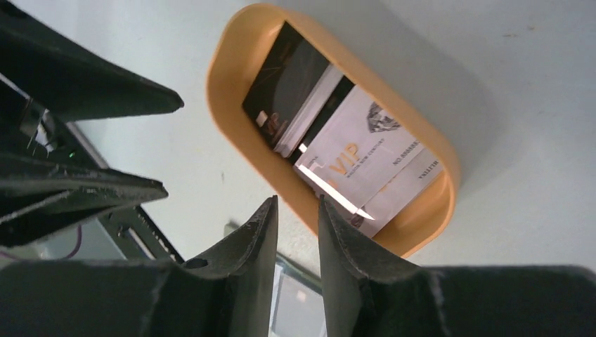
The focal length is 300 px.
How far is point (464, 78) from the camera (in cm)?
17.6
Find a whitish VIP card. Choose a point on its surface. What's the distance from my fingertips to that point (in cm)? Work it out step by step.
Where the fingertips would meet: at (297, 203), depth ≈ 14.9 cm
Whitish VIP card: at (363, 147), depth ≈ 20.2 cm
Ahead = object depth - fingertip depth = 20.2 - 14.9 = 5.3 cm
Right of the fingertips ≈ 4.3 cm
Down from the fingertips ≈ -3.1 cm
Distance = sqrt(ahead^2 + right^2 + down^2) = sqrt(5.3^2 + 4.3^2 + (-3.1)^2) = 7.5 cm
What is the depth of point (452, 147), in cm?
18.5
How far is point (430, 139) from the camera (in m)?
0.166
